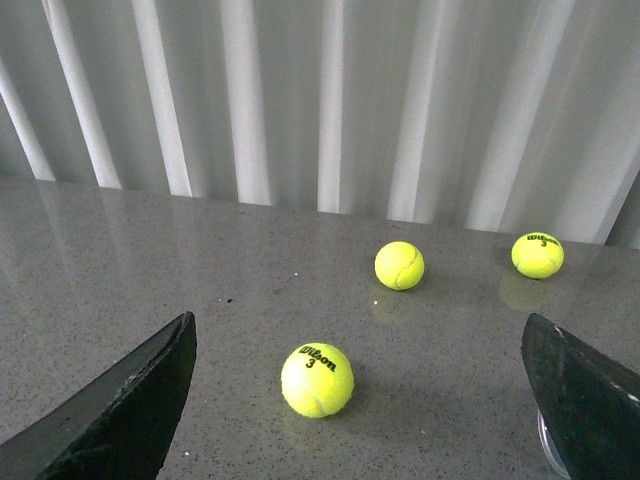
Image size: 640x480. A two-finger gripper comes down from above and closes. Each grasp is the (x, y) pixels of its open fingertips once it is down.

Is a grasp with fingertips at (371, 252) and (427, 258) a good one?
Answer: No

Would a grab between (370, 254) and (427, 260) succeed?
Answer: No

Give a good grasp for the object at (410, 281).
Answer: [[368, 264], [431, 273]]

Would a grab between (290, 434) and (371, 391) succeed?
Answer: No

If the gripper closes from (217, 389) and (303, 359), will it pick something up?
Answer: No

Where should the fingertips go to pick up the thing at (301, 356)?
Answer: [[271, 380], [365, 386]]

